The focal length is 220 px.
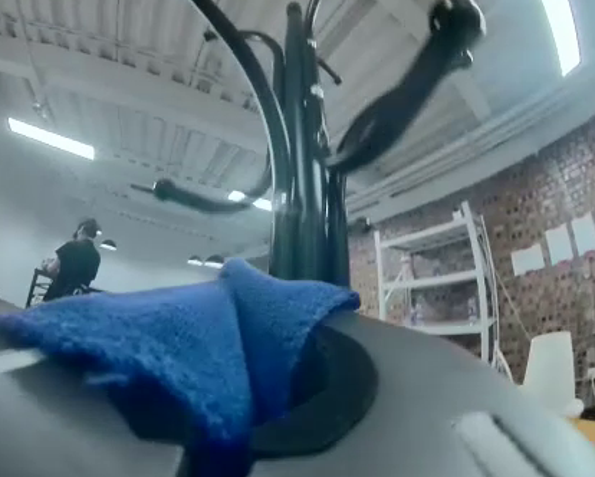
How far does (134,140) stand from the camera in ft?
7.32

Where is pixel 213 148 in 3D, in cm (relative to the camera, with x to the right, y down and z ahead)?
(-108.5, -115.8, 251.0)

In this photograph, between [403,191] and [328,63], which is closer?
[328,63]

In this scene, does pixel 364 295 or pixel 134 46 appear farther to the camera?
pixel 364 295

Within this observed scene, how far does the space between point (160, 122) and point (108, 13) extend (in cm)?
136.9

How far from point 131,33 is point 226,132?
49.83 inches

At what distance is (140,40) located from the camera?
38.79 inches

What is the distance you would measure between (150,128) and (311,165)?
2.92 metres

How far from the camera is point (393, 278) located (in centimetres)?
289.2

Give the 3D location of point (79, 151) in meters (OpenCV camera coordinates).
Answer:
(-2.311, -0.809, 1.456)

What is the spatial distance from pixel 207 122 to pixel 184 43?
2.411 feet

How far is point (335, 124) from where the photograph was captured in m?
2.16

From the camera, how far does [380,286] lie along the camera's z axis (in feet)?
7.62

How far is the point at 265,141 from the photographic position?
77.15 inches

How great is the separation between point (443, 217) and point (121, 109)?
406.1 cm

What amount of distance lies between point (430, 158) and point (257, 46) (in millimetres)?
2075

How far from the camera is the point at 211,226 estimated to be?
15.685 feet

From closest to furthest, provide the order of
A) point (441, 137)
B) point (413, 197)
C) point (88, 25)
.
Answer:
point (88, 25), point (441, 137), point (413, 197)

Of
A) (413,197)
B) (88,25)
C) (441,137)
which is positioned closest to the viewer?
(88,25)

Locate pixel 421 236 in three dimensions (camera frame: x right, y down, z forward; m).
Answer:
(1.200, 0.021, 2.068)

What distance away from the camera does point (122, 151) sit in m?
2.46

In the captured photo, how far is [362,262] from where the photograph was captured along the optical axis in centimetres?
335.6

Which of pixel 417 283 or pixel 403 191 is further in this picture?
pixel 403 191
